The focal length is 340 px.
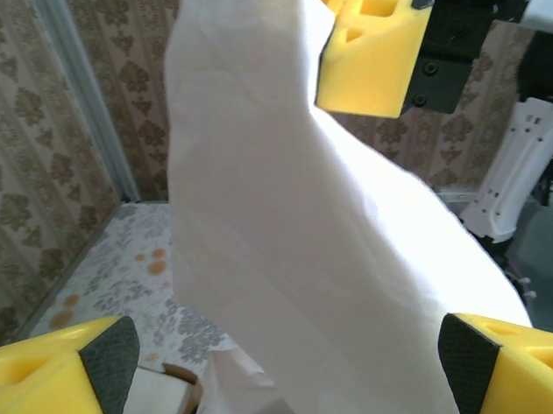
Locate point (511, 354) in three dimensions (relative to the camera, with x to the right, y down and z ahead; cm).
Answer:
(4.7, 2.9, 6.7)

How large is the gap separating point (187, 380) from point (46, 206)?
466mm

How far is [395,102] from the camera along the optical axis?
107mm

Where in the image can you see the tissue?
[287,223]

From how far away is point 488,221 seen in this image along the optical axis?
479mm

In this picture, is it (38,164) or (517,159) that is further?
(38,164)

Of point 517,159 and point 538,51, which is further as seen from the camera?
point 517,159

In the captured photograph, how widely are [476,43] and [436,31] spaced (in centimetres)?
1.7

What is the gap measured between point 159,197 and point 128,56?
1.230 feet

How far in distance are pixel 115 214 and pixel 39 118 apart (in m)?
0.273

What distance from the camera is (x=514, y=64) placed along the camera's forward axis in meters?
0.653

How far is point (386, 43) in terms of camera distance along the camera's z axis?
3.71 inches

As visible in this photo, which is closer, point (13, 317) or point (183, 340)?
point (183, 340)

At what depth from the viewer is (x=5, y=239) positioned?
0.586 metres

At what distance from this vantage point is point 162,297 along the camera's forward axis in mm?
632

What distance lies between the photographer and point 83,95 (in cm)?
75.6

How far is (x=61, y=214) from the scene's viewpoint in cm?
71.6

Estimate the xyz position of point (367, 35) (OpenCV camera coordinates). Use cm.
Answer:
(2.5, -4.8, 9.4)
